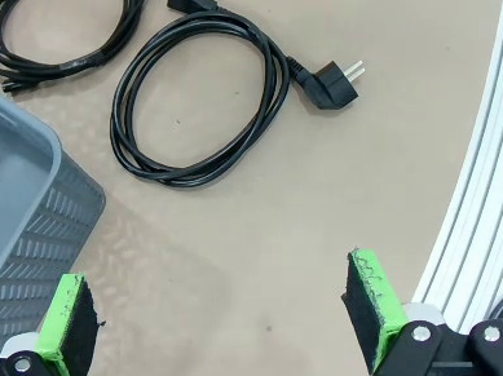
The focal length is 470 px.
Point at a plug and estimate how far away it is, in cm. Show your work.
Position in the image: (327, 88)
Edge pixels: (324, 109), (326, 65)
Span in pixels = √((326 - 324)² + (109 - 65)²) = 44 px
Actual span ≈ 3.6 cm
Distance from the camera = focal length · actual span / span in pixels = 470 · 3.6 / 44 = 38.5 cm
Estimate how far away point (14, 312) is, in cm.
28.8
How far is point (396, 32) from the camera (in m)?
0.411
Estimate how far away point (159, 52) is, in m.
0.414
